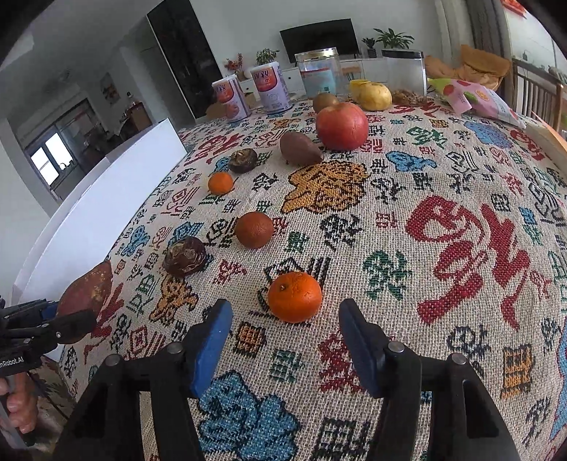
Taking depth into account, the spot at (381, 222) and the spot at (381, 261) are 40 mm apart.
The spot at (130, 193) has a depth from the camera of 322 mm.
Between the spot at (241, 435) and the spot at (218, 367), the more distant from the lens is the spot at (218, 367).
The distance between the lens and the spot at (268, 384) is 113 mm.
The vector from the spot at (268, 384) to the spot at (256, 352) has a length of 24 mm.
